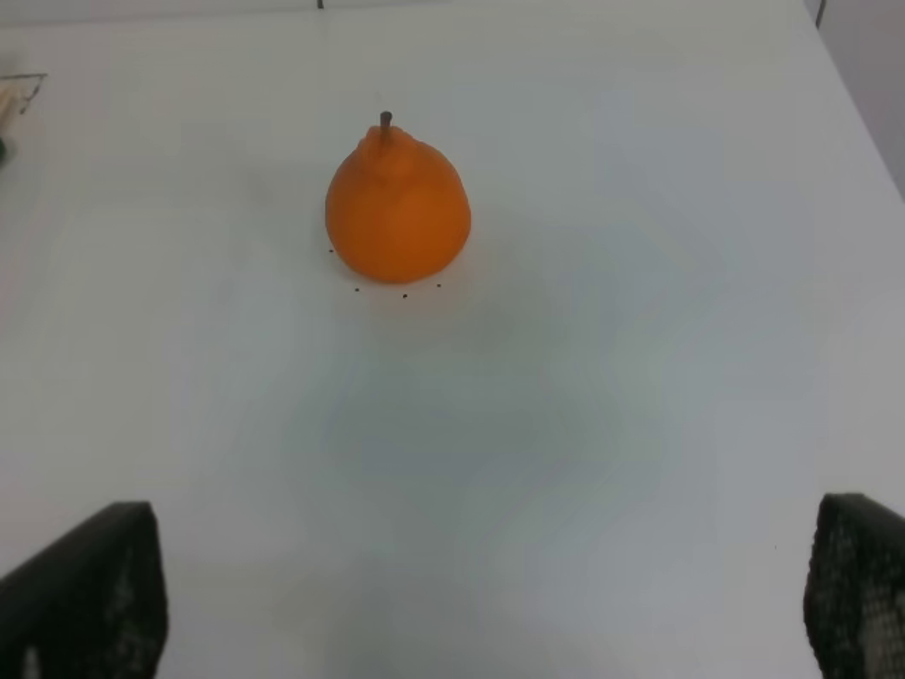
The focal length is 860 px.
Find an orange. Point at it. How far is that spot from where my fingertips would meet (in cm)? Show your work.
Where the fingertips would meet: at (473, 555), depth ≈ 12.0 cm
Orange: at (398, 208), depth ≈ 46.1 cm
Forward = object depth - fingertip depth = 46.1 - 12.0 = 34.1 cm
Right of the fingertips ≈ -3.3 cm
Down from the fingertips ≈ -10.1 cm
Total distance = √(forward² + right² + down²) = √(34.1² + (-3.3)² + (-10.1)²) = 35.7 cm
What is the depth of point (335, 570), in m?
0.38
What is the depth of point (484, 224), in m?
0.53
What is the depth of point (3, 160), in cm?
58.4
